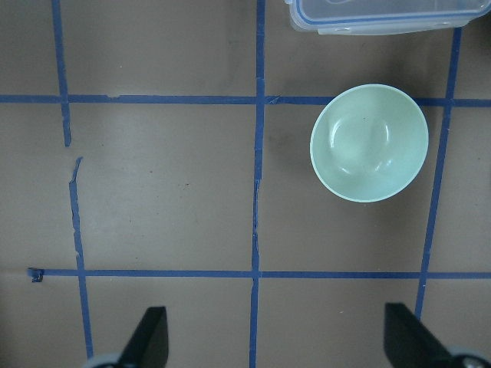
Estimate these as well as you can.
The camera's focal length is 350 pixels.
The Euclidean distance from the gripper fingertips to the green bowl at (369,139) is thirty-five centimetres.
